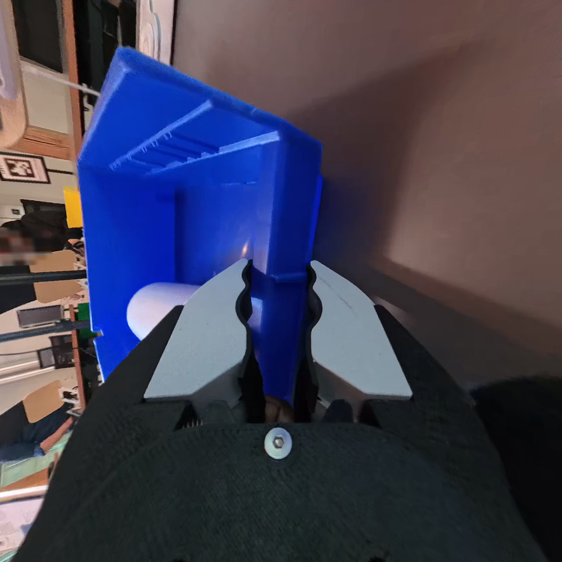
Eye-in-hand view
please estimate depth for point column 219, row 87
22.2 centimetres.
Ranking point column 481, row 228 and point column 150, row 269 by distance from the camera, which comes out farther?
Point column 150, row 269.
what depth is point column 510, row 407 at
8.1 centimetres.
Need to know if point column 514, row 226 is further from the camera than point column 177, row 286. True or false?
False.
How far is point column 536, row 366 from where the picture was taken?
8.2 centimetres.
